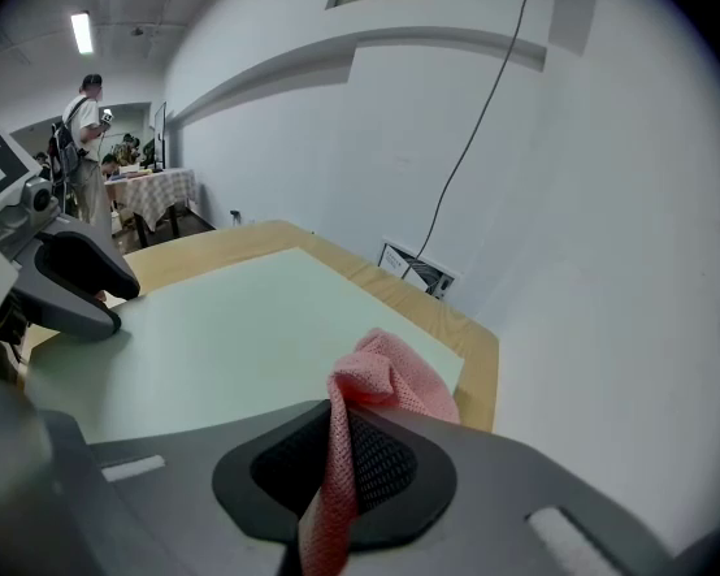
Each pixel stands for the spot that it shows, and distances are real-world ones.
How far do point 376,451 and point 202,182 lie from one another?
2.719 m

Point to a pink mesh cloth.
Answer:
(376, 371)

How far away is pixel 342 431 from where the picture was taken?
0.085 m

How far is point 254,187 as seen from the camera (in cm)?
119.2

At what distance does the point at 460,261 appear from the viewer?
0.624 meters

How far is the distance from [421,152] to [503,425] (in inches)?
28.38

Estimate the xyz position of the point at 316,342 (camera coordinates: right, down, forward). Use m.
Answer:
(-0.032, 0.041, 0.140)

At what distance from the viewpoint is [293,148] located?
87.4 cm

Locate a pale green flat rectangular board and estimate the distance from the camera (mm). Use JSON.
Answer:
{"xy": [225, 329], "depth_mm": 124}

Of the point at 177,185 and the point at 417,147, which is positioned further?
the point at 177,185

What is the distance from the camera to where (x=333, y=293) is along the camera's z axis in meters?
0.195

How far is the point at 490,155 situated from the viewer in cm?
46.2

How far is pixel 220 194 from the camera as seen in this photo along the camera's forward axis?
1.520 meters

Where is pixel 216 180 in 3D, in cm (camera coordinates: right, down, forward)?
(-135.9, -107.8, 149.0)

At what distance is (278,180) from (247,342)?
118.6 cm

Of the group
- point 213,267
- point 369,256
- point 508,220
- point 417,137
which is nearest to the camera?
point 213,267

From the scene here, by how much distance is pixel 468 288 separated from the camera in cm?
61.7

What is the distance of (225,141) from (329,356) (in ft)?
6.635

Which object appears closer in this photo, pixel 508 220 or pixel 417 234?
pixel 508 220
